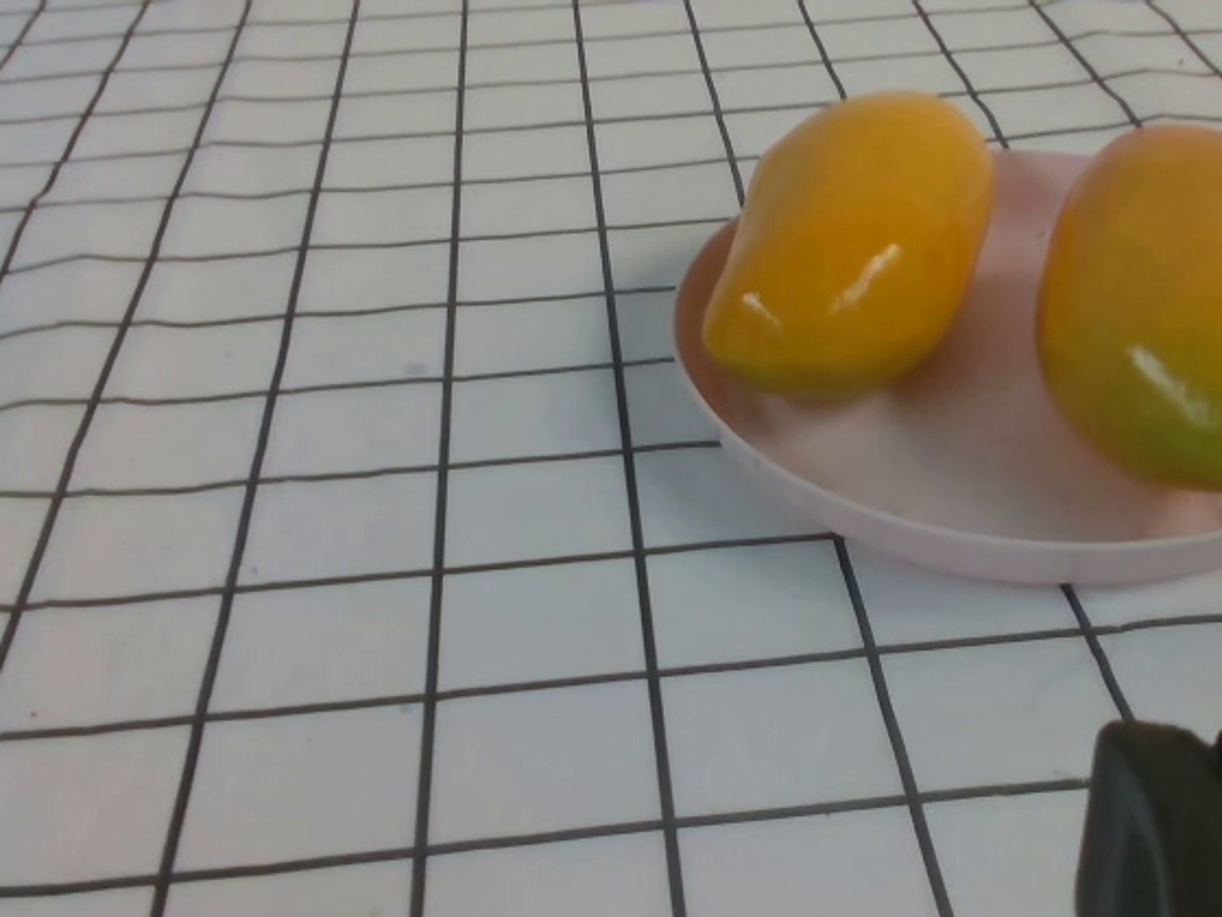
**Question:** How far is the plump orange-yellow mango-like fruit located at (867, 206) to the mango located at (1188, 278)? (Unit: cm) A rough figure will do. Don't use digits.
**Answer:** eight centimetres

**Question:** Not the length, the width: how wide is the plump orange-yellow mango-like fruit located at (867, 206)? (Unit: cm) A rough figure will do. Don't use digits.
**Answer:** six centimetres

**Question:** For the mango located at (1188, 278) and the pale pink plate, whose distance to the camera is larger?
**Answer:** the pale pink plate

